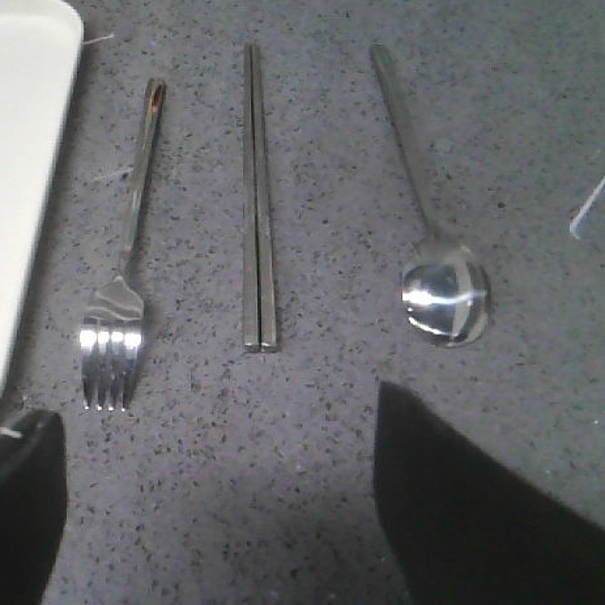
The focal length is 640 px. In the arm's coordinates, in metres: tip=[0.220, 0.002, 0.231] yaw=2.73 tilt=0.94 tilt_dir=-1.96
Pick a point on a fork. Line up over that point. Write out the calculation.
Fork: pixel (120, 277)
Spot straight below the gripper: (241, 569)
Gap right in the picture ≈ -0.049 m
Gap up in the picture ≈ 0.116 m
Picture right, in the arm's axes = (cos(yaw), sin(yaw)) = (cos(2.73), sin(2.73)) = (-0.916, 0.400)
Picture up, in the arm's axes = (-sin(yaw), cos(yaw)) = (-0.400, -0.916)
Move = gap right * picture right + gap up * picture up = -0.049 * (-0.916, 0.400) + 0.116 * (-0.400, -0.916) = (-0.002, -0.126) m
Target = tip + move = (0.220, 0.002) + (-0.002, -0.126) = (0.218, -0.124) m
Distance to move = sqrt((-0.002)^2 + (-0.126)^2) = 0.126 m
Lined up to begin with (within 0.02 m)? 0.126 >= 0.02, so no
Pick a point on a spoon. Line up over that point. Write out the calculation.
Spoon: pixel (430, 226)
Spot straight below the gripper: (241, 569)
Gap right in the picture ≈ 0.091 m
Gap up in the picture ≈ 0.142 m
Picture right, in the arm's axes = (cos(yaw), sin(yaw)) = (cos(2.73), sin(2.73)) = (-0.916, 0.400)
Picture up, in the arm's axes = (-sin(yaw), cos(yaw)) = (-0.400, -0.916)
Move = gap right * picture right + gap up * picture up = 0.091 * (-0.916, 0.400) + 0.142 * (-0.400, -0.916) = (-0.140, -0.094) m
Target = tip + move = (0.220, 0.002) + (-0.140, -0.094) = (0.080, -0.092) m
Distance to move = sqrt((-0.140)^2 + (-0.094)^2) = 0.169 m
Lined up to begin with (within 0.02 m)? 0.169 >= 0.02, so no
